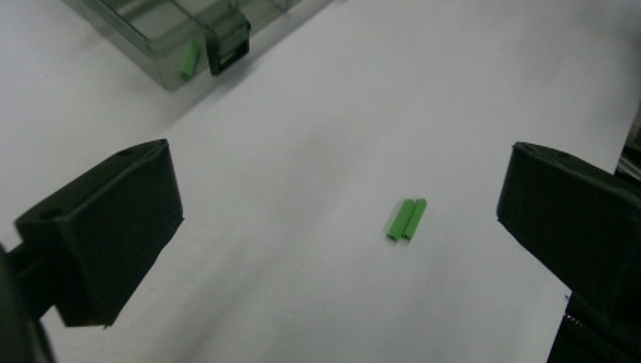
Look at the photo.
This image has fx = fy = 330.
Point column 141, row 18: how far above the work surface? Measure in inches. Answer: 0.0 inches
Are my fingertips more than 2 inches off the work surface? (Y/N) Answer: Y
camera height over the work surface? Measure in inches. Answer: 6.4 inches
